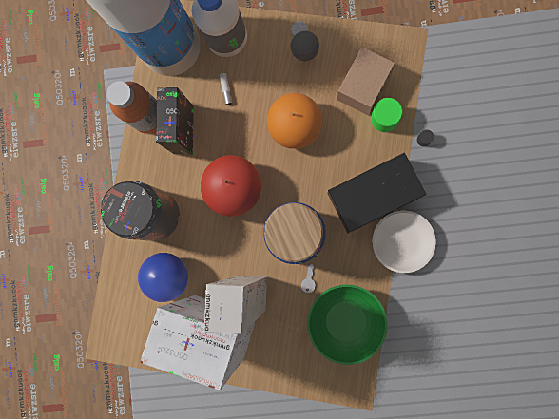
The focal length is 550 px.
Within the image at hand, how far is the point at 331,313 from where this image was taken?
0.75m

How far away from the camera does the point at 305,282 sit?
755 mm

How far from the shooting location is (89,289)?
4.955ft

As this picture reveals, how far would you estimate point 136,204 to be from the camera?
66.8 cm

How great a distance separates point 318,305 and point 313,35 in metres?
0.36

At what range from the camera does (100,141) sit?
1542mm

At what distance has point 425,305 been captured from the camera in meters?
0.74

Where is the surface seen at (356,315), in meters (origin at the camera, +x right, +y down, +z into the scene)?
(0.105, 0.144, 0.745)

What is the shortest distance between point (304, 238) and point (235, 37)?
0.960ft

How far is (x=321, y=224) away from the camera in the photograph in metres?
0.65

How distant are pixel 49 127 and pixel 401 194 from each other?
1.19 metres

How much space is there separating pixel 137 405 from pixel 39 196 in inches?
37.95

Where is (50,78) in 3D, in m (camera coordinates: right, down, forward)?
(-0.648, -0.371, 1.568)

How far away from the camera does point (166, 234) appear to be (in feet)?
2.48
